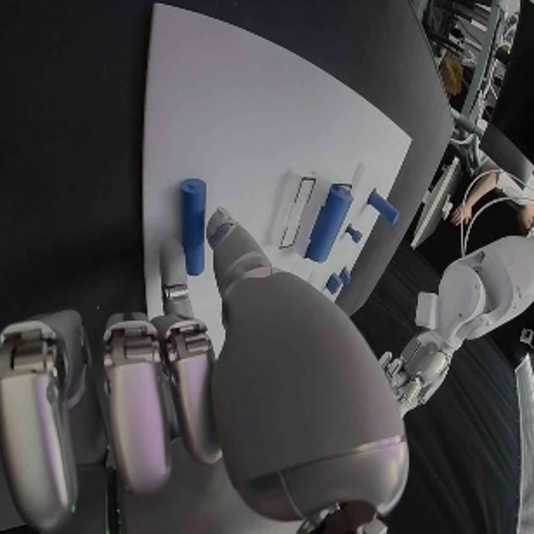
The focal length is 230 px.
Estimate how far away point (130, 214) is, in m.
0.119
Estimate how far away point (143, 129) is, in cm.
9.6
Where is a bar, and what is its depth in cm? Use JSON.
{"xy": [191, 227], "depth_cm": 12.8}
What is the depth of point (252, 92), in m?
0.116
